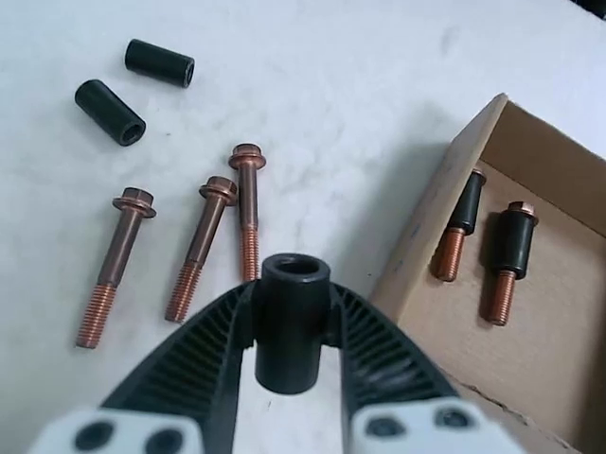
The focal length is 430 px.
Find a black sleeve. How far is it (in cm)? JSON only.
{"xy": [292, 348], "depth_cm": 12.1}
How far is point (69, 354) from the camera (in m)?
0.191
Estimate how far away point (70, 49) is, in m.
0.244
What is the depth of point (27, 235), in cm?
20.5
